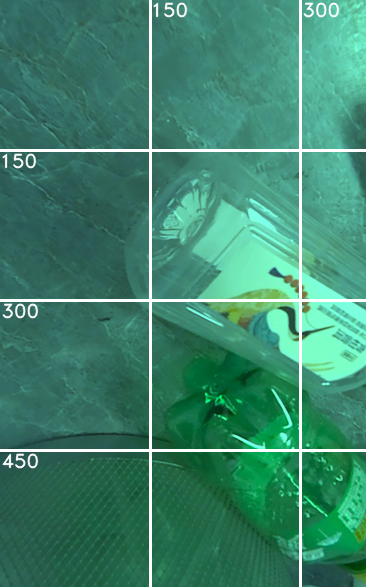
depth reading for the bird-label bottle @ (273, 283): 14.1 centimetres
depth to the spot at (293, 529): 20.5 centimetres
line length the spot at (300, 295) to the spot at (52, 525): 14.3 centimetres
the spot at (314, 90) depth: 17.5 centimetres
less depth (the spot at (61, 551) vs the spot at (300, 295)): the spot at (300, 295)
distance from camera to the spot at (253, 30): 16.2 centimetres
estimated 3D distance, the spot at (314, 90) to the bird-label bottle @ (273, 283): 9.8 centimetres
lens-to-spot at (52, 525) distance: 19.9 centimetres
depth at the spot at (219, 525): 21.9 centimetres
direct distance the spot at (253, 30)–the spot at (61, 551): 22.9 centimetres
